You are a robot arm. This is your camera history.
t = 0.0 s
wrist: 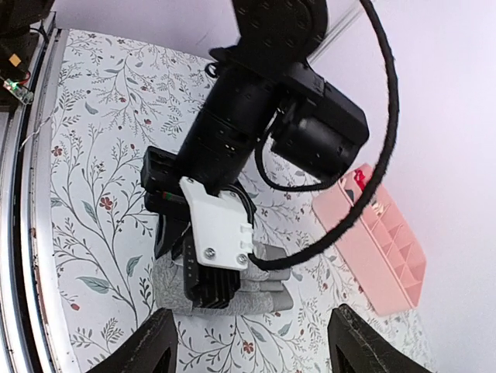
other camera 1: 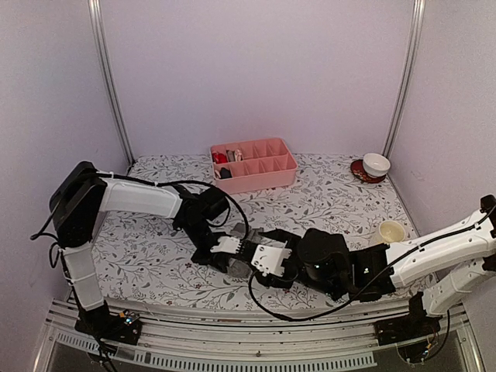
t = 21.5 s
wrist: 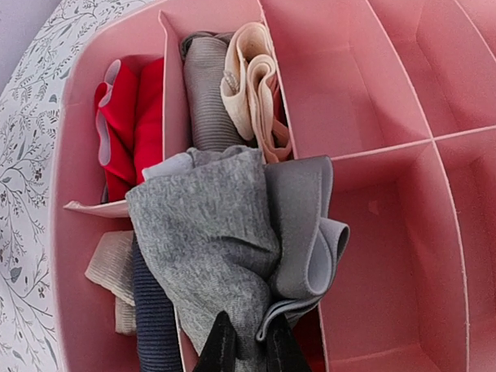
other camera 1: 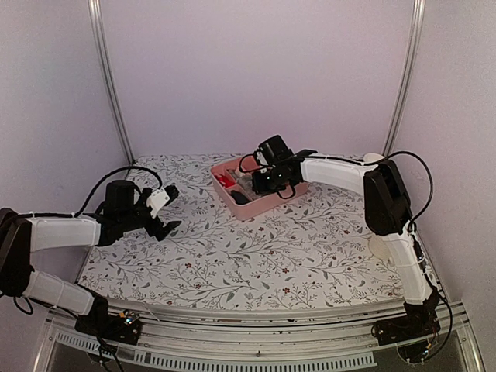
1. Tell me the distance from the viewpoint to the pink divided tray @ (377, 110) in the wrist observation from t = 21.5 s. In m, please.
I'd say 0.157 m.
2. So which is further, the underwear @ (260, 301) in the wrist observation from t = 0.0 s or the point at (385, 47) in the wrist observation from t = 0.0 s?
The underwear @ (260, 301) in the wrist observation from t = 0.0 s is further.
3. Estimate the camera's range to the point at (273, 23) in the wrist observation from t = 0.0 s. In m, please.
0.140 m or so.
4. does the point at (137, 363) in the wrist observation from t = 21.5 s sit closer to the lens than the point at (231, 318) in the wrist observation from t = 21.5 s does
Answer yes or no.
no
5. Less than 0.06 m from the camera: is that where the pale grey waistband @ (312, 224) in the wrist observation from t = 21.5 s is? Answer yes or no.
no
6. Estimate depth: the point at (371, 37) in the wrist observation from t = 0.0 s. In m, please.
That's 0.638 m.
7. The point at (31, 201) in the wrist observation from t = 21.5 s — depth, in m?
It's about 0.242 m away.
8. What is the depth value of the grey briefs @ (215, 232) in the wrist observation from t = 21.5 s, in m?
That's 0.084 m.
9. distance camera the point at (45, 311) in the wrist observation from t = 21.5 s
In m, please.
The point at (45, 311) in the wrist observation from t = 21.5 s sits about 0.205 m away.
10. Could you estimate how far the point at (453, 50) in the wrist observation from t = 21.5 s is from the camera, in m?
Close to 0.123 m.
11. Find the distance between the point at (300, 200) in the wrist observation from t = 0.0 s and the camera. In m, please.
Roughly 0.497 m.
